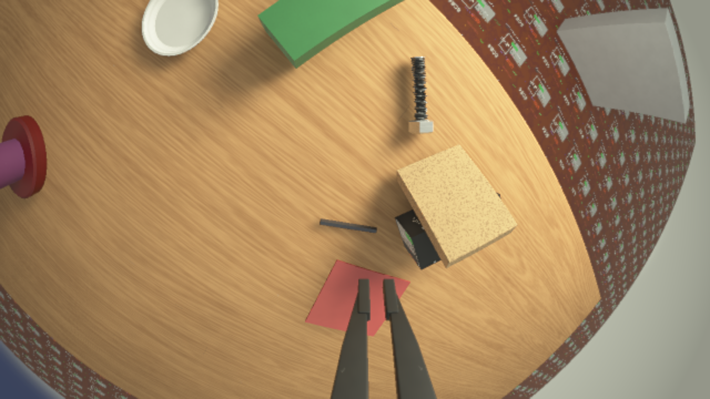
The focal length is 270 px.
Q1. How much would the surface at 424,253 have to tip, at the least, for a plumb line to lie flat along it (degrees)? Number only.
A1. 90

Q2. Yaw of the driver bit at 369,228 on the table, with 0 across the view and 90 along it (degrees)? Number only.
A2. 14

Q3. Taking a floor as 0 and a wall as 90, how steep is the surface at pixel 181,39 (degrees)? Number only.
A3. 1

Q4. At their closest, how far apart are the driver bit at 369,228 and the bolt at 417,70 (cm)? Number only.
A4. 8.5

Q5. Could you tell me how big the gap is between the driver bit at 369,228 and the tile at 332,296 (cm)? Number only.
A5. 3.2

